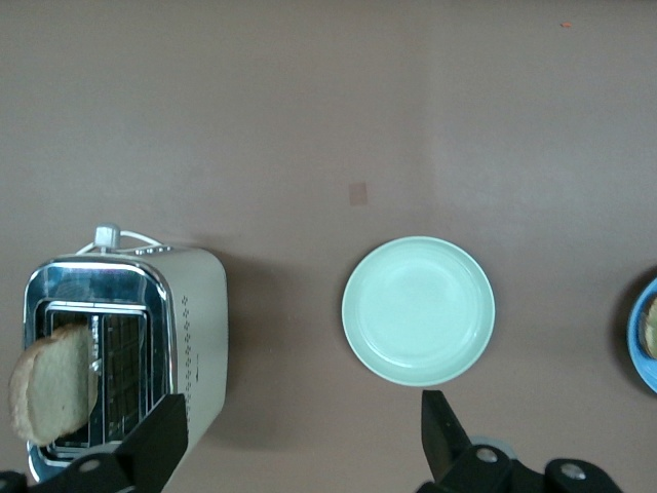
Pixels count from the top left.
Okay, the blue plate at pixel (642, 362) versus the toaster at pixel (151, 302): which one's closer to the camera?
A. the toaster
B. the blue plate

A. the toaster

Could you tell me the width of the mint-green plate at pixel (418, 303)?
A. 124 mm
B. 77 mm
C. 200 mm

C. 200 mm

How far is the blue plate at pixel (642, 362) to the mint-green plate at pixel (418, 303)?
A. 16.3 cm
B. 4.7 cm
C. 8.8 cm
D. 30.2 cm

D. 30.2 cm

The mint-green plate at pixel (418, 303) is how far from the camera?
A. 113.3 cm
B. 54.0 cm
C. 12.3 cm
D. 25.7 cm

B. 54.0 cm

